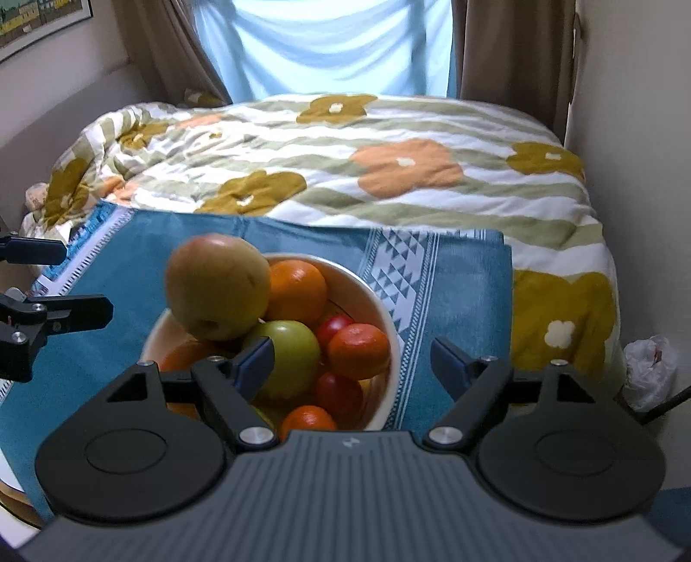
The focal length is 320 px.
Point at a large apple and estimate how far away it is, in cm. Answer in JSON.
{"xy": [218, 285], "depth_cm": 17.8}
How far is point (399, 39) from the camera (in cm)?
118.2
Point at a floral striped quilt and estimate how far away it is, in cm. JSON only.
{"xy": [389, 173], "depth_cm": 75.4}
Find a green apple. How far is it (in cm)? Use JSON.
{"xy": [287, 359], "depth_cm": 19.3}
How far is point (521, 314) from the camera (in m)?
0.45
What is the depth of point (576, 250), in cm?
49.1
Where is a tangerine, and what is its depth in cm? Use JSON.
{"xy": [359, 350], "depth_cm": 19.0}
